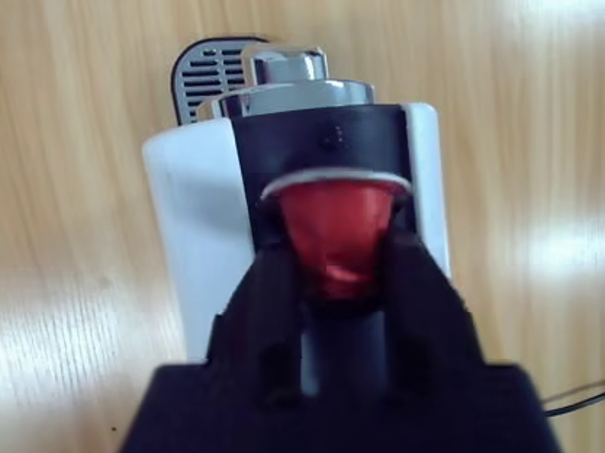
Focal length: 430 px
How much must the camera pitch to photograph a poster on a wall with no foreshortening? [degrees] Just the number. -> 76
